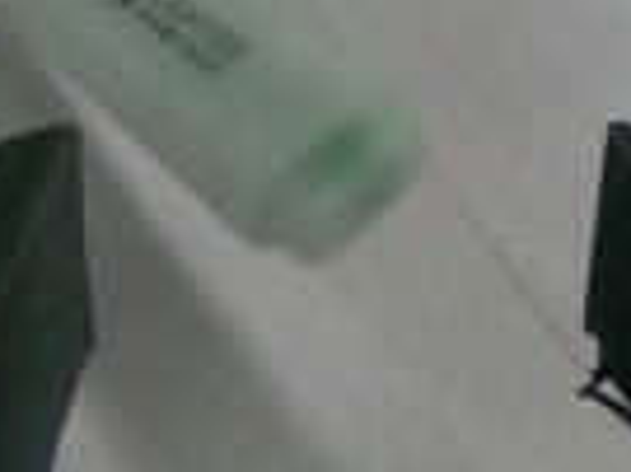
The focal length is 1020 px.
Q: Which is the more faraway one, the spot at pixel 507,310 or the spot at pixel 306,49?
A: The spot at pixel 507,310 is the farther one.
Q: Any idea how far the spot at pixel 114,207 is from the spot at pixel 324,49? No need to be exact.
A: Estimated: 3 inches.
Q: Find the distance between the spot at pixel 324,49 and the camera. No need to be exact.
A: The depth is 5 inches.
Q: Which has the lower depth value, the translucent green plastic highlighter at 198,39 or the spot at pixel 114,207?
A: The translucent green plastic highlighter at 198,39 is closer to the camera.
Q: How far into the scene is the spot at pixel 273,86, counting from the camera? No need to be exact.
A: 5 inches.
